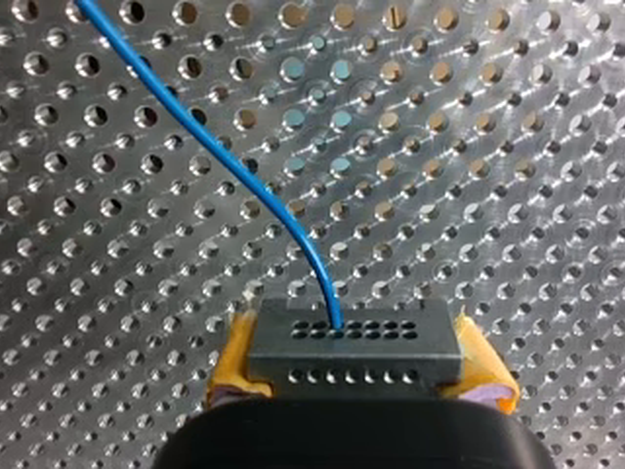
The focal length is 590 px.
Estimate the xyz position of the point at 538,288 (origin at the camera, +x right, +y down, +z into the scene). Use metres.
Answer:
(0.109, 0.026, 0.278)

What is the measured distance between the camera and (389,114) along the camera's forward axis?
0.246 metres

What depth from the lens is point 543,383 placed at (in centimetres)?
30.1

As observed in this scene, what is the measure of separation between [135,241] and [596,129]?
208 millimetres

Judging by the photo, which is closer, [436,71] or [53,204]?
[436,71]

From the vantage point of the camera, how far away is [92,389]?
12.15 inches

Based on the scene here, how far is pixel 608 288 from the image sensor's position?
0.277 metres

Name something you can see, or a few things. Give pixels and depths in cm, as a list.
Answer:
- dark grey rectangular connector (356, 342): 12.1 cm

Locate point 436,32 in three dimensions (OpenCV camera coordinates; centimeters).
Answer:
(4.9, -8.0, 23.3)

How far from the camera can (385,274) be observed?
277 millimetres

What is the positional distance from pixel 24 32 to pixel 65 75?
2.1cm

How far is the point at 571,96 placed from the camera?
24.1 centimetres

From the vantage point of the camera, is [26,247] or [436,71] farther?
[26,247]

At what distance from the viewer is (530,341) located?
0.951ft

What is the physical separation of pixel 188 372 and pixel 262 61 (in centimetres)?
15.9

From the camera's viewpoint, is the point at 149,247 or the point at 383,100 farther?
the point at 149,247

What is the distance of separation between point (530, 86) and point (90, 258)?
20.8 cm

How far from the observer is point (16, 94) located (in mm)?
248
